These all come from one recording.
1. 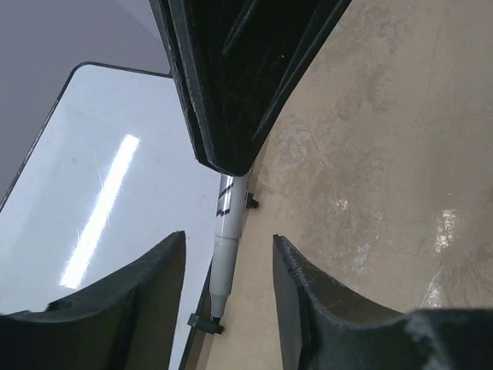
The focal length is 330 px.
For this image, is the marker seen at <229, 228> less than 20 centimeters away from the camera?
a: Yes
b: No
a
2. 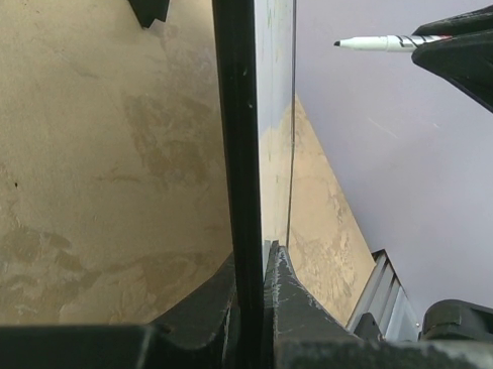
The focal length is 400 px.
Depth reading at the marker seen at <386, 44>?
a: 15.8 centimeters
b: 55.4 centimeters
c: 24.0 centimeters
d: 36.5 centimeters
c
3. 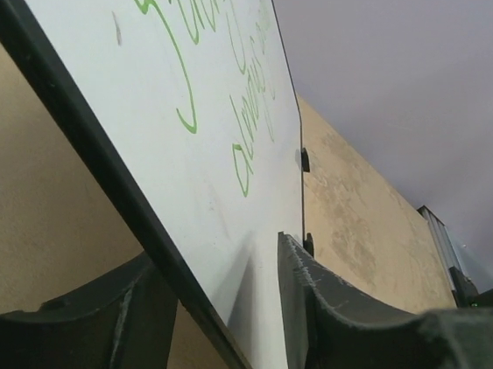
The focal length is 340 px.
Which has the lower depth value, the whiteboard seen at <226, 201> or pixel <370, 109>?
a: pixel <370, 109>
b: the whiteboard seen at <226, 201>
b
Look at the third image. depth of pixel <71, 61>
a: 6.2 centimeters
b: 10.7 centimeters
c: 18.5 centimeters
a
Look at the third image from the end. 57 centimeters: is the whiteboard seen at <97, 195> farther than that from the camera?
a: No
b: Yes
a
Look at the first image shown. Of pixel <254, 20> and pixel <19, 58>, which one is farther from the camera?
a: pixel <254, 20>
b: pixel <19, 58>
b
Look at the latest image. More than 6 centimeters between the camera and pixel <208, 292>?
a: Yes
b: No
a
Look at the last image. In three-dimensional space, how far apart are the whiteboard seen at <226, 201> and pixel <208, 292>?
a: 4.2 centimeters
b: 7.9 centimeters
a
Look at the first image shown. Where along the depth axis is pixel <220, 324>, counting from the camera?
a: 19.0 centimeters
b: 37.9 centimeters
b
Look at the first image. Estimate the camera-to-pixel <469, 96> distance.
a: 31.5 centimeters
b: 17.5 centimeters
a
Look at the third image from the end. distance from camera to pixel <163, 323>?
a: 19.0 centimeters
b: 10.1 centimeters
b
